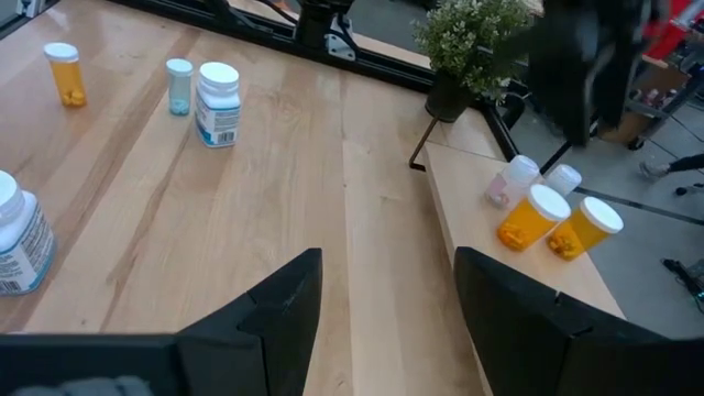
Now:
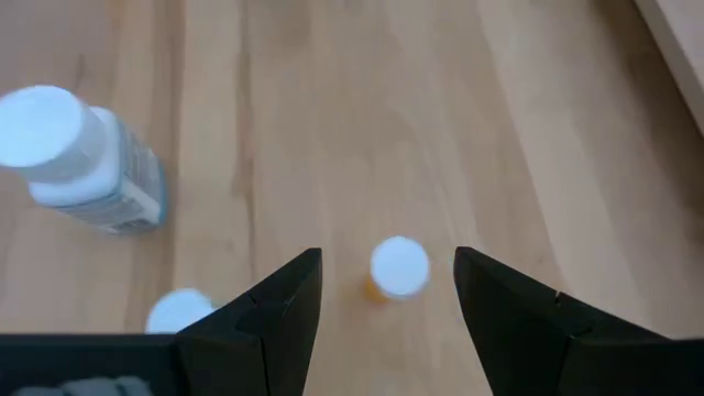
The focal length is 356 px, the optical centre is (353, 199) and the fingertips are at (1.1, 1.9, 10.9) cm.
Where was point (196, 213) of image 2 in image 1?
[66, 291]
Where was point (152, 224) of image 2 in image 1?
[20, 290]
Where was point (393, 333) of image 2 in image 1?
out of view
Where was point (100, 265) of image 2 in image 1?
out of view
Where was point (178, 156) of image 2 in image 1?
[74, 243]
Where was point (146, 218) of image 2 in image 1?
[18, 282]
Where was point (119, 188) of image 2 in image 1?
[10, 250]
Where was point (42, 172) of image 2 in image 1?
out of view
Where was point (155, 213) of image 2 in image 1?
[28, 281]
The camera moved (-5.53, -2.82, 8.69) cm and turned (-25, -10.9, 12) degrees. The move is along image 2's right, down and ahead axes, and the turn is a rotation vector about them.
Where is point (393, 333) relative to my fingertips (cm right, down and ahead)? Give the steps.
Match in image 1: out of view, so can't triangulate
Estimated depth: about 20.3 cm
Right of the camera = (x - centre x) * depth / focal length = (393 - 353) * 20.3 / 356 = 2.3 cm
Down from the camera = (y - centre y) * depth / focal length = (333 - 199) * 20.3 / 356 = 7.6 cm
From the fingertips = (right, down, depth) - fingertips = (2.3, 7.6, 20.3) - (1.1, 1.9, 10.9) = (1.2, 5.7, 9.4) cm
Between the fingers? no
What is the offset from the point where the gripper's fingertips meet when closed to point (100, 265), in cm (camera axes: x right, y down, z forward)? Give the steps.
Match in image 1: out of view, so can't triangulate
Estimated depth: about 20.5 cm
Right of the camera: about -14.7 cm
Down from the camera: about 3.9 cm
From the fingertips = (right, down, depth) - fingertips = (-14.7, 3.9, 20.5) - (1.1, 1.9, 10.9) = (-15.8, 2.0, 9.6) cm
Between the fingers? no
